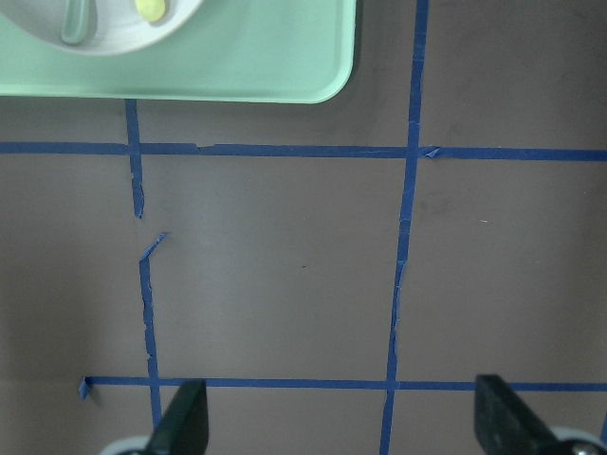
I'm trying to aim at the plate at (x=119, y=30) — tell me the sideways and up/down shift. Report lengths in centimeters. Left by 16.4 cm, up by 19.6 cm
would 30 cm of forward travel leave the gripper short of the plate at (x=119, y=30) No
